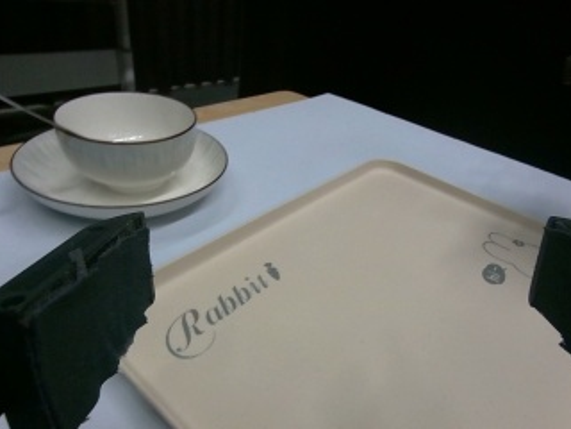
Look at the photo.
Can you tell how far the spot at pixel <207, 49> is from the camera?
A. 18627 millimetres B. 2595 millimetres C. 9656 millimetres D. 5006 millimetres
B. 2595 millimetres
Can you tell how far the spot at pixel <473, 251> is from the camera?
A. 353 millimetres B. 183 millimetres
A. 353 millimetres
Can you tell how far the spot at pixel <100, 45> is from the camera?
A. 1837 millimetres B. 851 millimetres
A. 1837 millimetres
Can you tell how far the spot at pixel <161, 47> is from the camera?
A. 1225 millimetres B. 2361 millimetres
B. 2361 millimetres
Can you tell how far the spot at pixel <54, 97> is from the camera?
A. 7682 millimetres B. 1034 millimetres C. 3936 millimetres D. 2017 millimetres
D. 2017 millimetres
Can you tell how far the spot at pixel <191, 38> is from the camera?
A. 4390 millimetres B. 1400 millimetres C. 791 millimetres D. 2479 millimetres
D. 2479 millimetres
